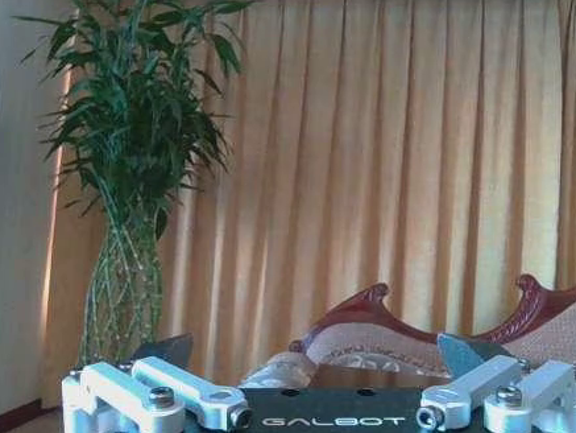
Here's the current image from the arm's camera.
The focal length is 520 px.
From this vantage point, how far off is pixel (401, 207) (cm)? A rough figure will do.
261 cm
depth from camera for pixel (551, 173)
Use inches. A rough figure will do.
97 in
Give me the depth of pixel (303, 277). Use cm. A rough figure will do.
266 cm
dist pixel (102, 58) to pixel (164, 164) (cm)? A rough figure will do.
47 cm
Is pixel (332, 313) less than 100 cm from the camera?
nope
